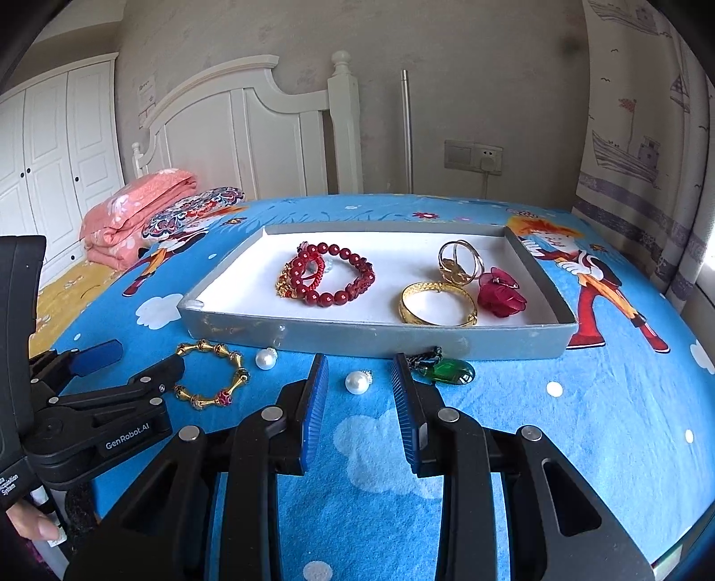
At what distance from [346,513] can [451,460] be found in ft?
0.259

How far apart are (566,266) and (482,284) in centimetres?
16.5

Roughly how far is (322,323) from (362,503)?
103mm

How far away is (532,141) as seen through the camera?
1.934 feet

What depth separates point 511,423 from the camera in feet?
0.411

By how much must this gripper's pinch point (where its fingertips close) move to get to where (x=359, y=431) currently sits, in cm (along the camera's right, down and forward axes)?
(-0.1, 3.6, 0.5)

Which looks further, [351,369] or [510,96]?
[510,96]

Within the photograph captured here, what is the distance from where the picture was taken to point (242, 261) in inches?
10.76

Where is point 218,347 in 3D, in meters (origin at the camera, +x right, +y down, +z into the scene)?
(-0.105, 0.039, 0.184)

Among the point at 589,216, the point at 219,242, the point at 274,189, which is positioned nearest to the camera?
the point at 219,242

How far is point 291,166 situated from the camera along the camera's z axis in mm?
875

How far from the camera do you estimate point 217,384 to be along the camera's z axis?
162mm

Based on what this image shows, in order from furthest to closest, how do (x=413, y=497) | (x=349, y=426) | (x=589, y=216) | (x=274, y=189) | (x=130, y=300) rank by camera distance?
1. (x=274, y=189)
2. (x=589, y=216)
3. (x=130, y=300)
4. (x=349, y=426)
5. (x=413, y=497)

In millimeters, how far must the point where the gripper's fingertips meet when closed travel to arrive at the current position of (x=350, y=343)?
41

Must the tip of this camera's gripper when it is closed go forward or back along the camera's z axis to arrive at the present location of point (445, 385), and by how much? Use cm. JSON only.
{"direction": "forward", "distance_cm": 2.5}

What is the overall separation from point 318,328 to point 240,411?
0.235 feet

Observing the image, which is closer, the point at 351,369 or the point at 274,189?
the point at 351,369

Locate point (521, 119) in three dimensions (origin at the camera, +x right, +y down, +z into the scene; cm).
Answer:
(46.3, -50.1, 56.8)

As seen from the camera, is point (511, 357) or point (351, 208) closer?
point (511, 357)

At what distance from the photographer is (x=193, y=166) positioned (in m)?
1.035

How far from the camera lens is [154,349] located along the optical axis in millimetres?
189

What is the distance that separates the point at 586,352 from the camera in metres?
0.155

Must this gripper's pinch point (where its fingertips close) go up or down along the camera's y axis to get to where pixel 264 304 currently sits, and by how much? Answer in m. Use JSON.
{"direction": "up", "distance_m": 0.028}

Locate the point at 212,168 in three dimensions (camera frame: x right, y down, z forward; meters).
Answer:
(-0.655, -0.562, 1.005)

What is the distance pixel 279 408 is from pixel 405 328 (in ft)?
0.309

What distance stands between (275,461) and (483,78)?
0.899 m

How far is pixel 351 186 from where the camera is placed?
82.3 centimetres
